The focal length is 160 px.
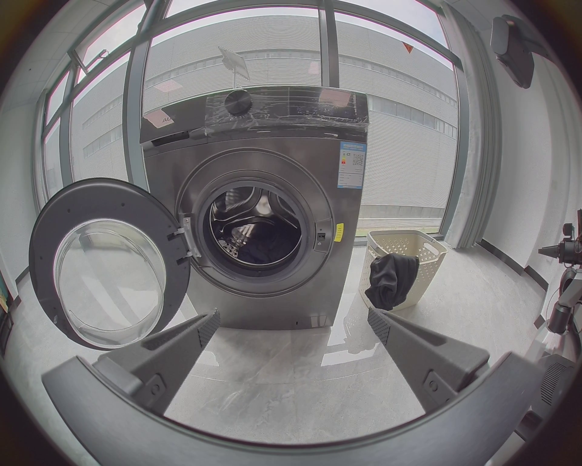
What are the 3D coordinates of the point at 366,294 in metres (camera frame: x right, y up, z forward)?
(0.334, -0.276, 0.631)

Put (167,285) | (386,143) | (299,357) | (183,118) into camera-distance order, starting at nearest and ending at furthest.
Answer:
1. (183,118)
2. (167,285)
3. (299,357)
4. (386,143)

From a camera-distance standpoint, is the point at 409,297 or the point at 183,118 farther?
the point at 409,297

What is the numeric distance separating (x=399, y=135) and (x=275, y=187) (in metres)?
1.288

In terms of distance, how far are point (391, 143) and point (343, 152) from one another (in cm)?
109.5

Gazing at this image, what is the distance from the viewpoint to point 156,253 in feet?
1.074

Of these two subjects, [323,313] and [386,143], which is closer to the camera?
[323,313]

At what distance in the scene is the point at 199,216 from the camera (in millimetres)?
396

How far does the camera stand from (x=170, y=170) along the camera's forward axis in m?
0.333

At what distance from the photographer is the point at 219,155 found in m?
0.330

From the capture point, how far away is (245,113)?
28.4 centimetres

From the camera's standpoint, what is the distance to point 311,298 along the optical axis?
0.533 meters

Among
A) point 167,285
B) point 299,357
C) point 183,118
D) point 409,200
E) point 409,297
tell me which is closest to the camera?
point 183,118

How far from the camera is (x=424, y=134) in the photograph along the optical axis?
0.984 m

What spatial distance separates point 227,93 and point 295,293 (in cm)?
59.9

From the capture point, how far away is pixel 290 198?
0.382 metres

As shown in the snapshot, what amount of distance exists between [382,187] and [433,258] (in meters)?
0.741

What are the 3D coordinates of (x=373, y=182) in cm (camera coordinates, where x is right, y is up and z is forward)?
(66.5, 39.6, 115.8)

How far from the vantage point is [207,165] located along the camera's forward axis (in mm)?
340

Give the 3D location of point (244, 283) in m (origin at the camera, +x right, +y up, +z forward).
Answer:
(-0.151, -0.169, 0.498)

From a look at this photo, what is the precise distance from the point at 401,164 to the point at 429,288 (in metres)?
0.980

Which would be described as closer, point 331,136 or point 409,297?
point 331,136

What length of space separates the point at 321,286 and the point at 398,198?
3.988ft
